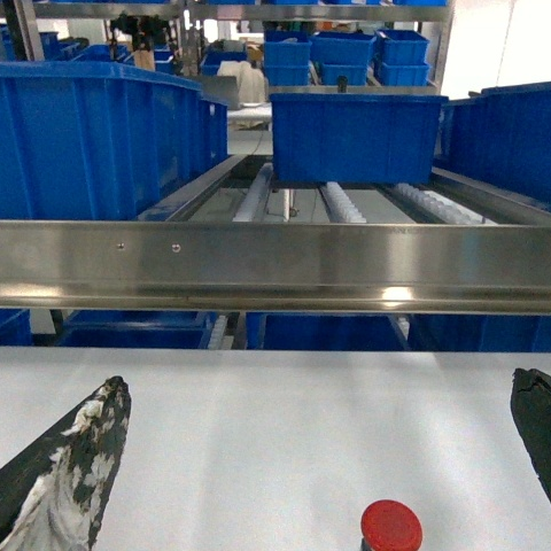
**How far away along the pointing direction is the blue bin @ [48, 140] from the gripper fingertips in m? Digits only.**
0.375

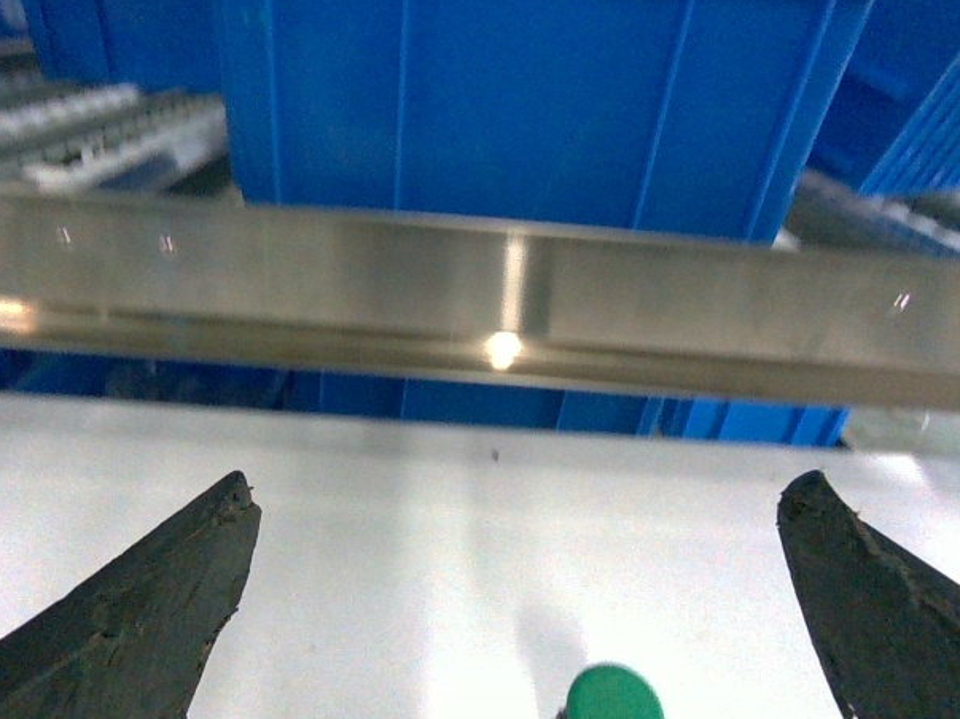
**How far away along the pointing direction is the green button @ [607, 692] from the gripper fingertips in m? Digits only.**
0.068

